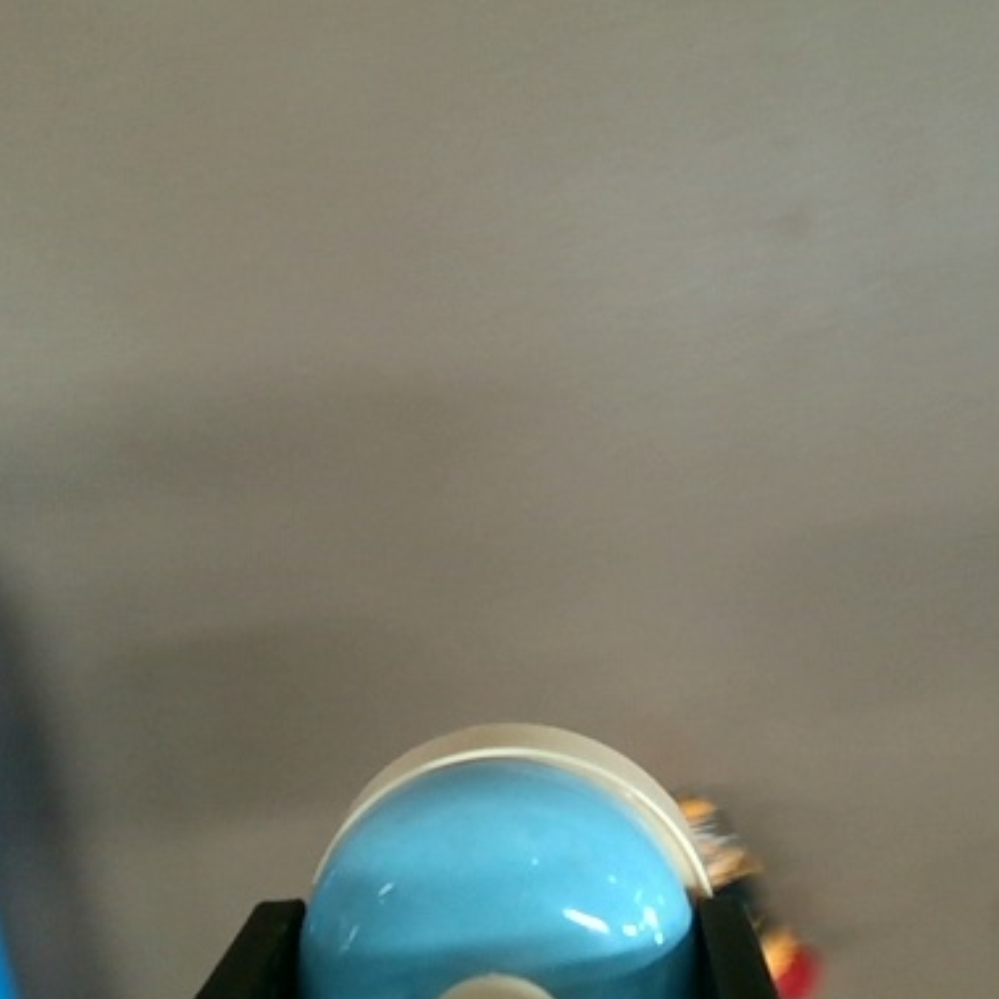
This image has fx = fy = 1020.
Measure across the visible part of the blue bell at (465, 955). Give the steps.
Real span ≈ 5.3 cm
Edge pixels: (302, 943), (695, 973)
Span in pixels = √((695 - 302)² + (973 - 943)²) = 394 px
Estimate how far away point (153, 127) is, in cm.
28.9
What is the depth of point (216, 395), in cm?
30.8
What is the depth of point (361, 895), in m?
0.132
